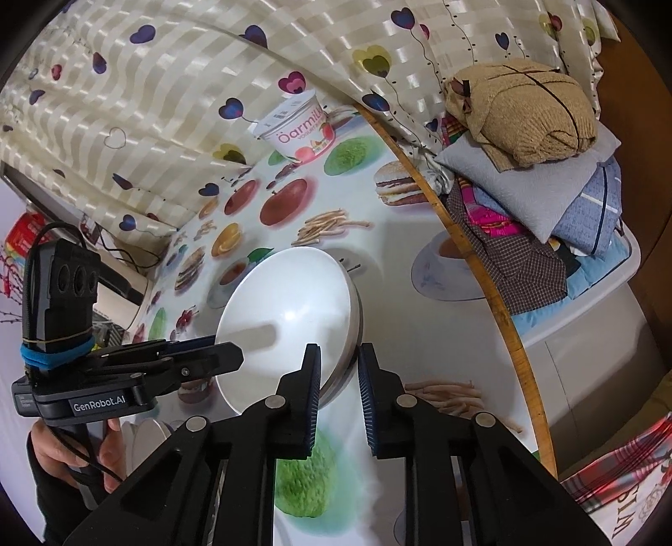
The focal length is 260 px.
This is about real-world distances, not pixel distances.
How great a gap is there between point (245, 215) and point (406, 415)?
1.269ft

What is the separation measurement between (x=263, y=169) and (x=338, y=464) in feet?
1.60

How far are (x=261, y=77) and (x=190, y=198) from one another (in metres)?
0.32

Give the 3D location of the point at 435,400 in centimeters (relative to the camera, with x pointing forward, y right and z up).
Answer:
(13.5, 6.0, -6.9)

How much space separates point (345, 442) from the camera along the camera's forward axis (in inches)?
5.92

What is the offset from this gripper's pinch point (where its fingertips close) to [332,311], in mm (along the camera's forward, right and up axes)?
(43, -4, 19)

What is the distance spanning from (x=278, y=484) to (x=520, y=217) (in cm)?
48.3

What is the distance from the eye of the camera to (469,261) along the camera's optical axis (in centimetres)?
16.4

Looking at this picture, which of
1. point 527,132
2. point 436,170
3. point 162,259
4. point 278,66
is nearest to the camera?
point 527,132

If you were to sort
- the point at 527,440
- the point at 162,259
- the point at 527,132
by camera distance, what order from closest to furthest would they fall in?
the point at 527,440, the point at 527,132, the point at 162,259

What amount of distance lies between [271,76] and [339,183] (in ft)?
0.98

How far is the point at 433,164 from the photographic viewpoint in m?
0.47

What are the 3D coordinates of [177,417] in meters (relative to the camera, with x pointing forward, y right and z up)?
(0.253, -0.201, -0.168)

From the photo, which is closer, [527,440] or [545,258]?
[527,440]

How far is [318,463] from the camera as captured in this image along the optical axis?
0.495 ft

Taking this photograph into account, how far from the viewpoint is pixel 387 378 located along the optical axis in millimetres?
93

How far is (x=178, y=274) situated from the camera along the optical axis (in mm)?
441

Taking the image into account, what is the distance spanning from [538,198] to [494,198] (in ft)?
0.30

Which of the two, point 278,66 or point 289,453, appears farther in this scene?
point 278,66

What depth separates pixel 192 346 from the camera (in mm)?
170

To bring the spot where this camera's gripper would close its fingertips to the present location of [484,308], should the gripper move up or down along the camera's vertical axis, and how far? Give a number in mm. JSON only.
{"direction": "up", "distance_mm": 22}

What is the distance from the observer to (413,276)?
0.18 m

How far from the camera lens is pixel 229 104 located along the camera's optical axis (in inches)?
14.67

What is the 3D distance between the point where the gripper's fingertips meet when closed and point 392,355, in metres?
0.05

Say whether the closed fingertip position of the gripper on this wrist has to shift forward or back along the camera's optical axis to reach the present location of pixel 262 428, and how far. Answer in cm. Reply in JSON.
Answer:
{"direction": "back", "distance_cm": 6.3}

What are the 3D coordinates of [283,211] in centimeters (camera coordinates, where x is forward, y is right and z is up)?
(32.8, -6.9, 9.8)

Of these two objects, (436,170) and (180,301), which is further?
(436,170)
